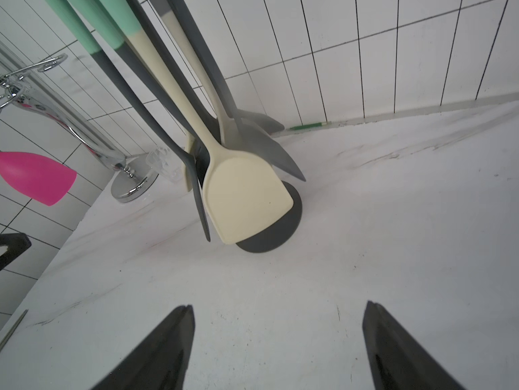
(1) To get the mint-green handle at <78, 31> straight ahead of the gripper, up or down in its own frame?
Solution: Up.
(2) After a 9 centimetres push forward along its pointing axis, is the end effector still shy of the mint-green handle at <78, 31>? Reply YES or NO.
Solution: YES.
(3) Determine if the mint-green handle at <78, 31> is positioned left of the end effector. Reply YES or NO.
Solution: YES.
